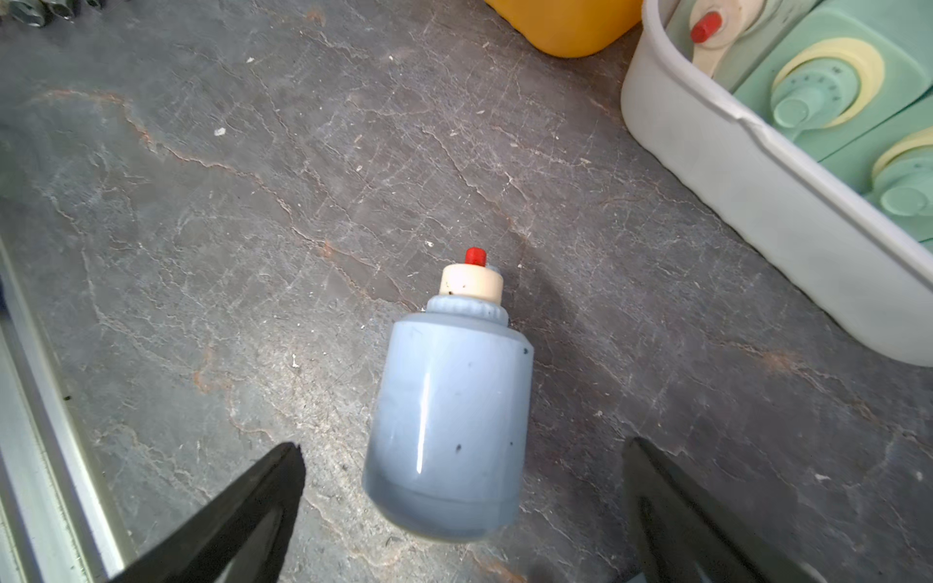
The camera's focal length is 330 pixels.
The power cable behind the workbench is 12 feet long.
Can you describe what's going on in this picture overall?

A pale blue bottle with a cream and red tip lies on a dark, cracked-looking surface, with two dark gripper fingers at the bottom edge of the view. At the upper right, a white bin holds several containers, mostly pale green, and part of a yellow-orange object shows at the top. A pale, rail-like strip runs along the lower left.

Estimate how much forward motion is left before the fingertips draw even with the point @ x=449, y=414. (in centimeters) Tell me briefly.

It's 1.1cm.

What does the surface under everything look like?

Dark grey, stone-like, with rusty veins

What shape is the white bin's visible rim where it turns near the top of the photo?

It curves around in a rounded corner.

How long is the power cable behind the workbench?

12 feet

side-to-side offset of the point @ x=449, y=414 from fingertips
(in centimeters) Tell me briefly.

Should be 0.4cm left.

